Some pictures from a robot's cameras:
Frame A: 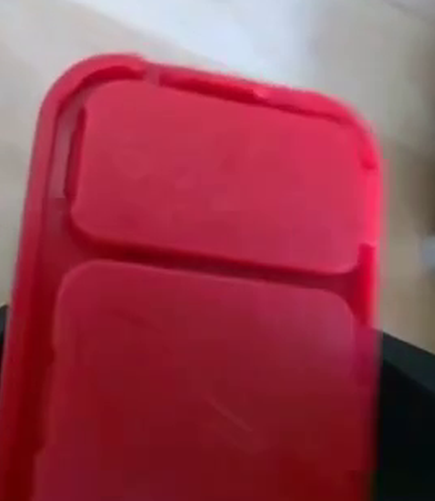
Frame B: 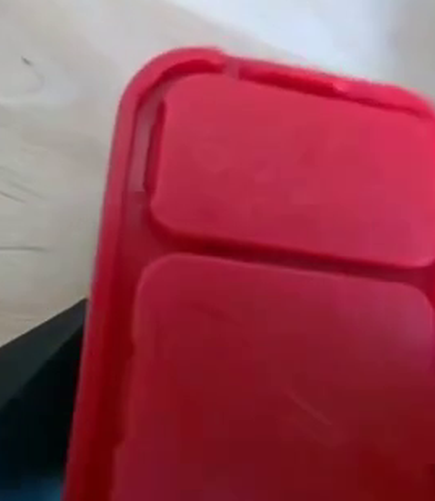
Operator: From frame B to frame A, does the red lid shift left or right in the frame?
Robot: Left.
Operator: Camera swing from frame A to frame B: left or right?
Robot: Left.
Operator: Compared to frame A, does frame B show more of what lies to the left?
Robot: Yes.
